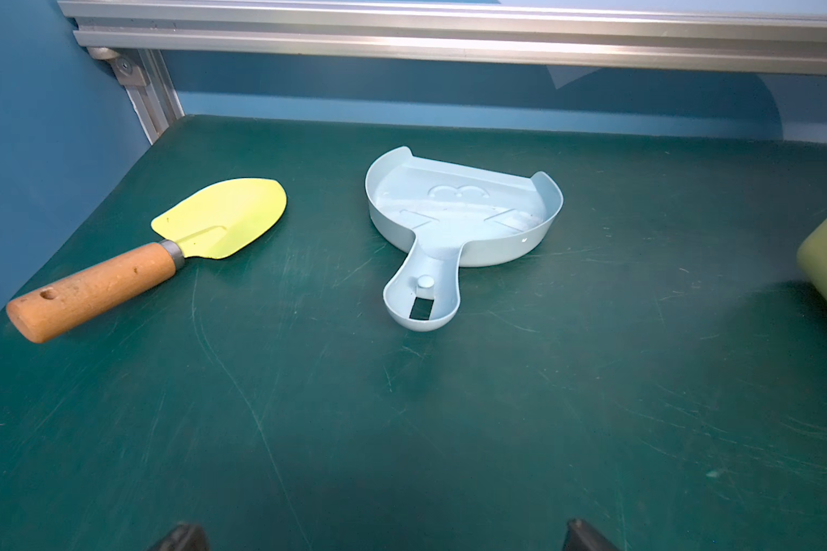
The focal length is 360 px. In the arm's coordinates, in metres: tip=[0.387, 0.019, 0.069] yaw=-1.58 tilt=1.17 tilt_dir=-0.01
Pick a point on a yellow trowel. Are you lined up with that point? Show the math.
Yellow trowel: at (220, 217)
Spot straight below the gripper: (386, 549)
Error right in the image: about -0.124 m
Error up in the image: about 0.200 m
Image right, in the arm's axes = (cos(yaw), sin(yaw)) = (cos(-1.58), sin(-1.58)) = (-0.009, -1.000)
Image up, in the arm's axes = (-sin(yaw), cos(yaw)) = (1.000, -0.009)
Move = error right * image right + error up * image up = -0.124 * (-0.009, -1.000) + 0.200 * (1.000, -0.009) = (0.201, 0.122) m
Goal = tip + move = (0.387, 0.019) + (0.201, 0.122) = (0.588, 0.141) m
Distance to move = sqrt(0.201^2 + 0.122^2) = 0.235 m
Lined up (within 0.02 m)? 0.235 >= 0.02, so no
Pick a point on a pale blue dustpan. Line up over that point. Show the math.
Pale blue dustpan: at (460, 211)
Spot straight below the gripper: (386, 549)
Error right in the image: about 0.059 m
Error up in the image: about 0.212 m
Image right, in the arm's axes = (cos(yaw), sin(yaw)) = (cos(-1.58), sin(-1.58)) = (-0.009, -1.000)
Image up, in the arm's axes = (-sin(yaw), cos(yaw)) = (1.000, -0.009)
Move = error right * image right + error up * image up = 0.059 * (-0.009, -1.000) + 0.212 * (1.000, -0.009) = (0.211, -0.061) m
Goal = tip + move = (0.387, 0.019) + (0.211, -0.061) = (0.598, -0.042) m
Distance to move = sqrt(0.211^2 + (-0.061)^2) = 0.220 m
Already lined up (within 0.02 m)? 0.220 >= 0.02, so no
